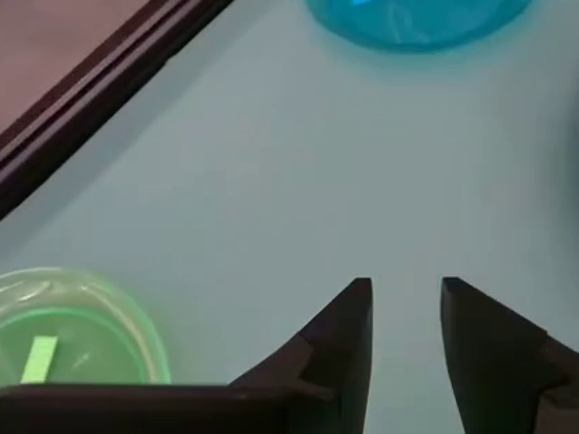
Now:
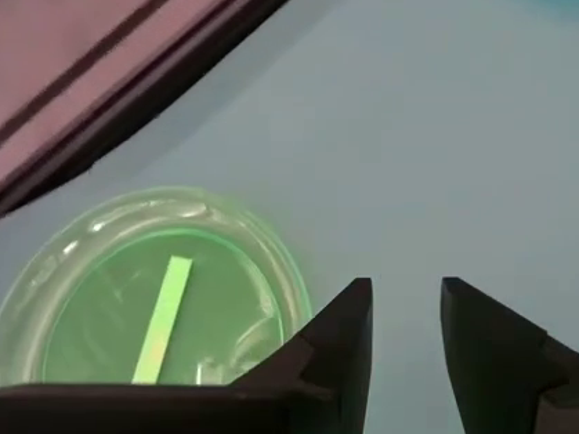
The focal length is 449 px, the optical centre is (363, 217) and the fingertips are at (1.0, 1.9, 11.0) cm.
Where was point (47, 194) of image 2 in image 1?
out of view
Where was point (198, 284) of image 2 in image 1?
[62, 362]
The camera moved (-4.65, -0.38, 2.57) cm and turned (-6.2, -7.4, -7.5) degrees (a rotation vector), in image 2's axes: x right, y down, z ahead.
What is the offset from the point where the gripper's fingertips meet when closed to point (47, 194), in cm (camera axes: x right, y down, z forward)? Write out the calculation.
In image 1: out of view, so can't triangulate
Estimated depth ~ 25.4 cm
Right of the camera ~ -18.1 cm
Down from the camera ~ -1.3 cm
From the fingertips = (right, down, depth) - fingertips = (-18.1, -1.3, 25.4) - (1.0, 1.9, 11.0) = (-19.1, -3.2, 14.4) cm
Between the fingers? no
